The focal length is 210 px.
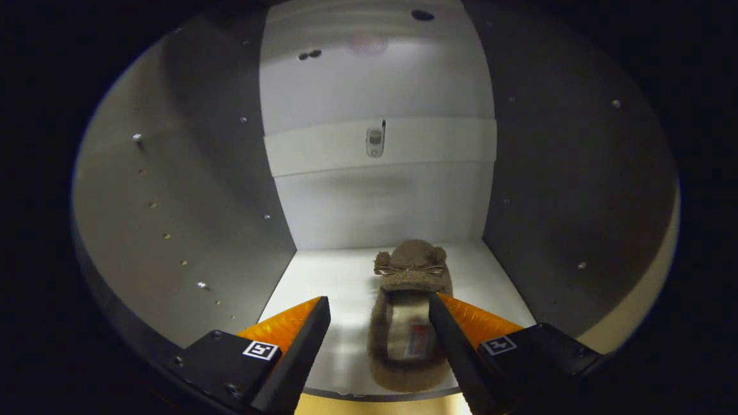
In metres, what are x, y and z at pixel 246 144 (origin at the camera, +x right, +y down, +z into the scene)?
(-0.166, -0.098, 0.236)

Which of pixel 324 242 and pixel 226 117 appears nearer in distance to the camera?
pixel 226 117

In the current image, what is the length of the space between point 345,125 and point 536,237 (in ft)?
0.967

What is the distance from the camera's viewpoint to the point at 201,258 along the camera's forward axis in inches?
5.92

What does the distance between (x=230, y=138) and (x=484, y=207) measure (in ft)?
1.279

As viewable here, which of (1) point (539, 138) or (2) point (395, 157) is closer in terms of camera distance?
(1) point (539, 138)

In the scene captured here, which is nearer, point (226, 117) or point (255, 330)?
point (255, 330)

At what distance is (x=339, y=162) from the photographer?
0.292m

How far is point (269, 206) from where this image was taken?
29.2cm

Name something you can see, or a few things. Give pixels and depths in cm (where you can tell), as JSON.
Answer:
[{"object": "fuzzy brown slipper", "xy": [409, 322]}, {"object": "white crosswise rail", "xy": [322, 150], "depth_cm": 28.5}, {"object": "small metal fitting", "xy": [375, 141], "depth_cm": 27.7}]

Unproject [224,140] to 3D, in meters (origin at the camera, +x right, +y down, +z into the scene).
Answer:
(-0.172, -0.092, 0.195)

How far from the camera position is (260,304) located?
220 millimetres

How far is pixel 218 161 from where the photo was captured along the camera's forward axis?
0.188 m

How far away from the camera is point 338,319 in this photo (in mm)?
207

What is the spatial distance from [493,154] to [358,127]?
20.7 cm

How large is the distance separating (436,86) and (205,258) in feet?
1.198

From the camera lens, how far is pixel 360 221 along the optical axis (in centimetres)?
33.4

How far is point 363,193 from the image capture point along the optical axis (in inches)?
12.29
